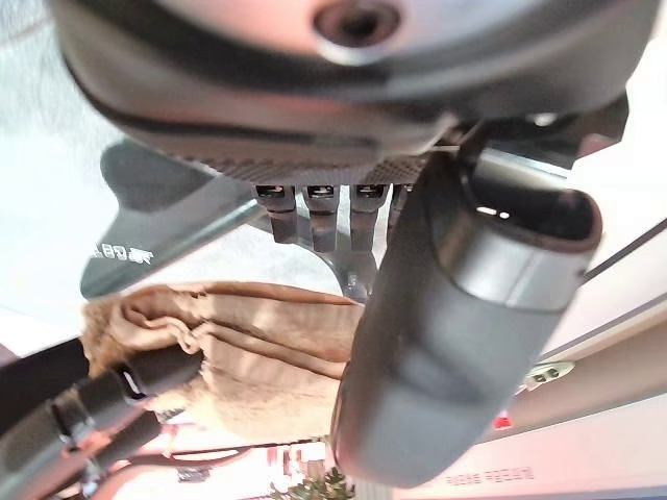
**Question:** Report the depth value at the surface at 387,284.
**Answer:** Roughly 7.7 centimetres.

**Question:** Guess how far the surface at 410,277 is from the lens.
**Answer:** Roughly 6.9 centimetres.

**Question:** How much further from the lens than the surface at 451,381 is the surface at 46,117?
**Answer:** Roughly 53.9 centimetres.

